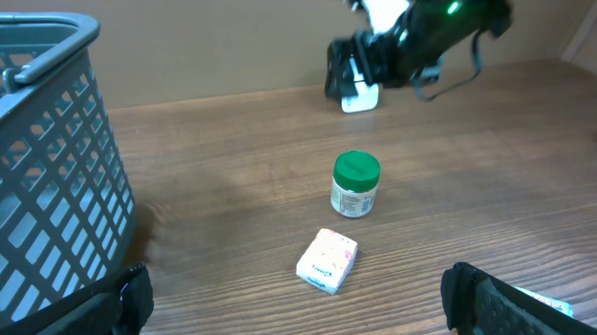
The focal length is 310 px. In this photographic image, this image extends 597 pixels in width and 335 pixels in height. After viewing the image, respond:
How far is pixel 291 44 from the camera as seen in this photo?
73.2 cm

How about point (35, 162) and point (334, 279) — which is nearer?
point (35, 162)

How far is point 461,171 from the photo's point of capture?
0.557 m

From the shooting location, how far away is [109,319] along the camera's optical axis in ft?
0.252

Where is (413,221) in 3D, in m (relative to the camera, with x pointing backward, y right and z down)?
(-0.473, 0.176, 0.084)

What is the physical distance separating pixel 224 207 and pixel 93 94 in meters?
0.242

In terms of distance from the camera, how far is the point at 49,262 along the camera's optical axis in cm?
26.1

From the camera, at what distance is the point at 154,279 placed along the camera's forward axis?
0.406m

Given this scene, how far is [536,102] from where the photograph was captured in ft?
2.428

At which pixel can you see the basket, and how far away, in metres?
(53,168), 0.263 metres

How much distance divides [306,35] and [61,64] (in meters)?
0.562

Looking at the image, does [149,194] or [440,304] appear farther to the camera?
[149,194]

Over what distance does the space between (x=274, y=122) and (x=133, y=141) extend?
291 mm

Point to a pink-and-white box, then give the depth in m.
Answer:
[328,261], 0.397 m

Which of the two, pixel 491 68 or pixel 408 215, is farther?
pixel 491 68

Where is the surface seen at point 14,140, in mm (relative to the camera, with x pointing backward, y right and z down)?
(-219, -200, -19)

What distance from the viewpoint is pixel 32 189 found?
0.789 ft

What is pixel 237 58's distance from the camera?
0.725 meters

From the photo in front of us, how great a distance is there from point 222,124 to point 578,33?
1059mm

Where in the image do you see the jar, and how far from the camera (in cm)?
[355, 183], 43.0 cm

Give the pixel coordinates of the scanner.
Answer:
(359, 94)
